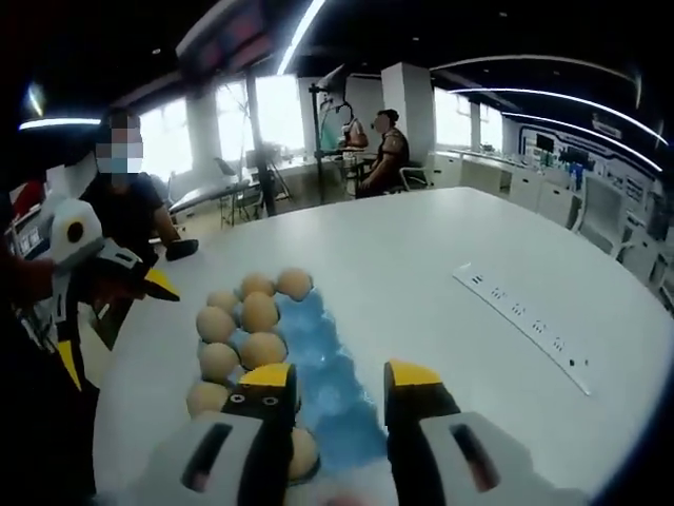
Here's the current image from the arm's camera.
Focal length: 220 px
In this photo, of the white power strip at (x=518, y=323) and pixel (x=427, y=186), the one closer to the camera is the white power strip at (x=518, y=323).
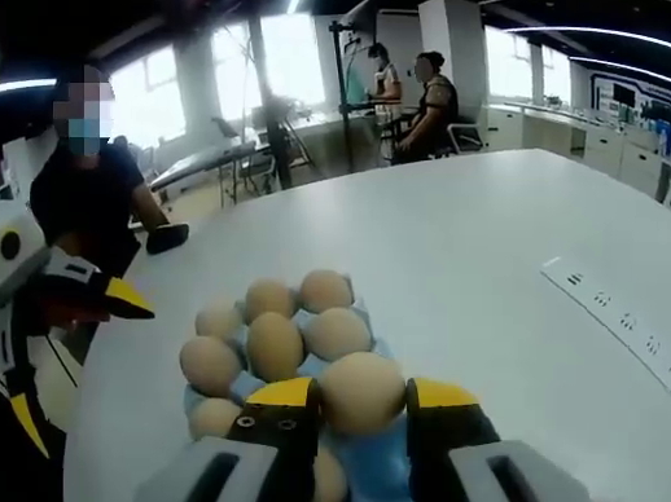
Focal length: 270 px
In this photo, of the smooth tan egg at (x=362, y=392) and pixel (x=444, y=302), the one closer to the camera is the smooth tan egg at (x=362, y=392).
